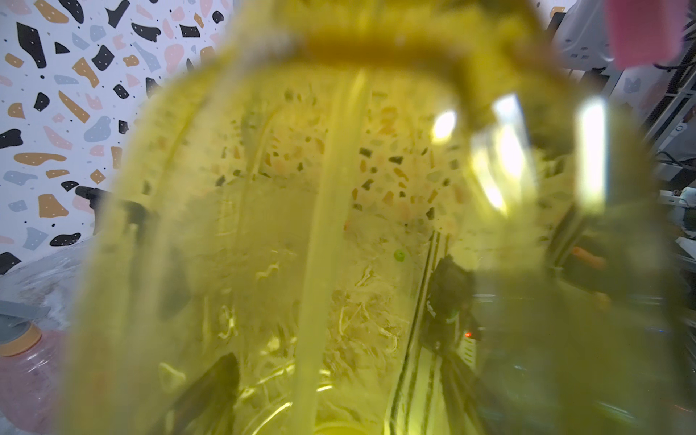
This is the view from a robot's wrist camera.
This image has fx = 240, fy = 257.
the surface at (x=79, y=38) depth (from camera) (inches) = 18.0
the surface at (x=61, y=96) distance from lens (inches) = 18.1
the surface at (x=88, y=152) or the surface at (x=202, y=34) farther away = surface at (x=202, y=34)
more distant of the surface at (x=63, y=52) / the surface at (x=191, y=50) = surface at (x=191, y=50)
